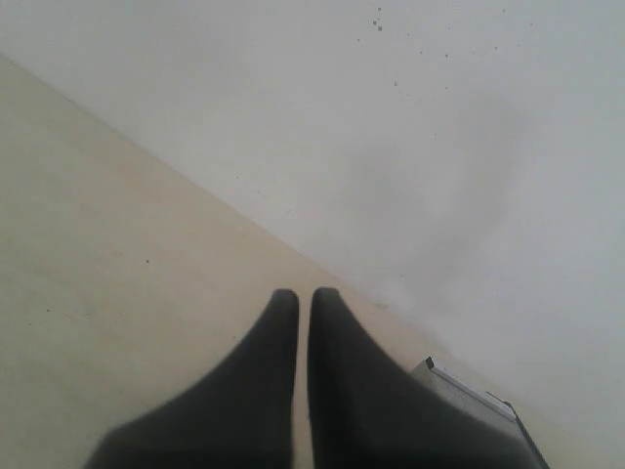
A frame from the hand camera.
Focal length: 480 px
### nearer the camera? the surface at column 531, row 449 or the surface at column 177, row 253
surface at column 177, row 253

### What is the depth value of the trimmer at column 458, row 386 (mm)? No need to be exact. Digits only.
642

### Estimate the camera's range to the surface at column 536, row 94. [mm] No need to be exact. Digits only.
604

### How far away does the surface at column 286, row 63 sit from the point where this was shot (mm)? No need to be exact. Digits only.
579

### Less than 960 millimeters from the camera: is that where the surface at column 105, row 240 is?
yes

